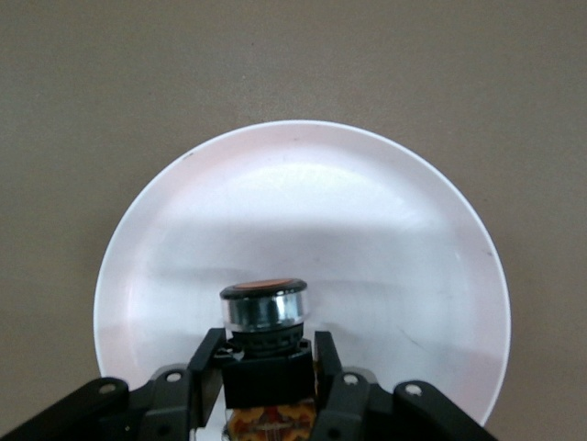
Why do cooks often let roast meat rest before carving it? Resting helps the meat keep more of its juices when it is cut.
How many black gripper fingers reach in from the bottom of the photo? Two
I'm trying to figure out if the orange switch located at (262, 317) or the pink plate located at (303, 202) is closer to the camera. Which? The orange switch.
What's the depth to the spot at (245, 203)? About 0.167 m.
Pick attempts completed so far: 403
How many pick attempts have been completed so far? 403 attempts
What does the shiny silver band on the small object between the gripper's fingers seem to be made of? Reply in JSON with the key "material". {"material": "metal"}
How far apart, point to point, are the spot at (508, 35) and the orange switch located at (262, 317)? About 0.167 m.
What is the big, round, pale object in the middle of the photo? It is an empty plate.
